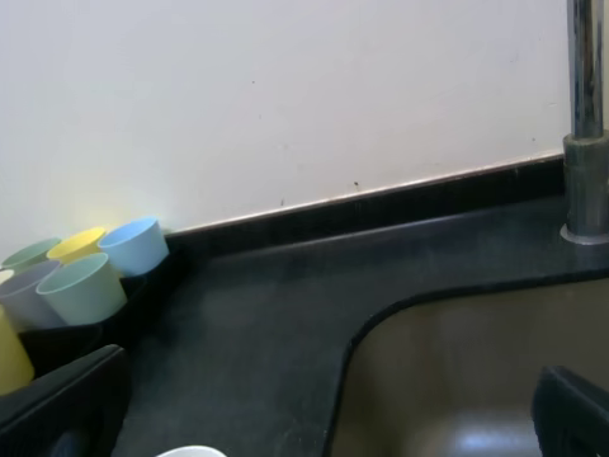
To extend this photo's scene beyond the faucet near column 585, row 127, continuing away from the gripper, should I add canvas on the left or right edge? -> right
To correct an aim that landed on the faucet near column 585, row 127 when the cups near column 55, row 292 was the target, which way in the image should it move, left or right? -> left
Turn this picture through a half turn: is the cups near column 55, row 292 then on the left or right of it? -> right
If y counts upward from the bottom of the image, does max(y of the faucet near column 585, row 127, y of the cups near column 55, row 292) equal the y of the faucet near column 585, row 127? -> yes
